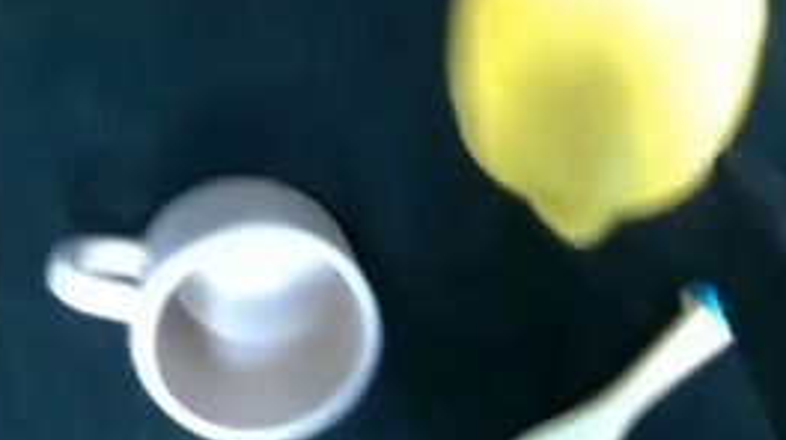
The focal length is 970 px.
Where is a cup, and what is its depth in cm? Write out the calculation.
Pixel: (239, 295)
Edges: (157, 218), (341, 416)
Apparent size = √((341 - 157)² + (416 - 218)²) = 270 px
Physical size ≈ 6.4 cm
Depth = focal length × physical size / apparent size = 970 × 6.4 / 270 = 23.0 cm
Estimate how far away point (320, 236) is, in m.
0.22
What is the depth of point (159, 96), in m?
0.23
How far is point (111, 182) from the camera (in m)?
0.24
